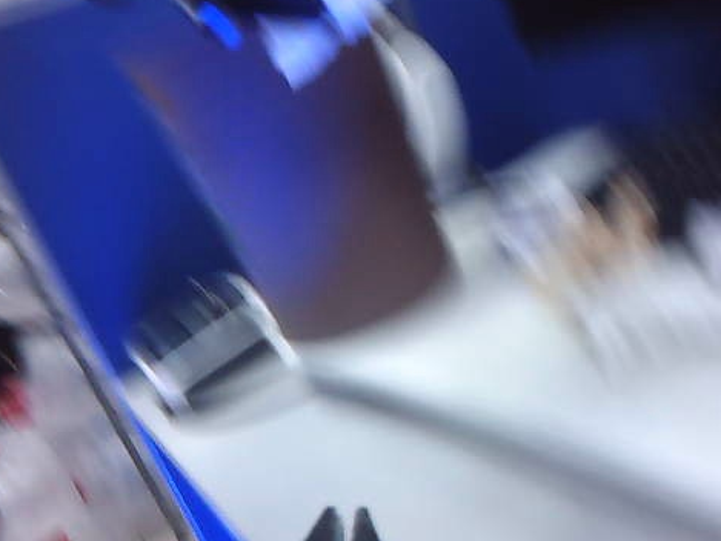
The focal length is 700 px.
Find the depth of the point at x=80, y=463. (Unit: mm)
1861 millimetres
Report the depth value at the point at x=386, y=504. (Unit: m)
0.450 metres
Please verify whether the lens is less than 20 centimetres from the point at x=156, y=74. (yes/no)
no
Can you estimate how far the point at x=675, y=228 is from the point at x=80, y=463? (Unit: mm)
1751 millimetres
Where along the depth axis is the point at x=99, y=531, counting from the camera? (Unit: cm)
192.9 centimetres
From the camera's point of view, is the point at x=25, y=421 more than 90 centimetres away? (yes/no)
yes
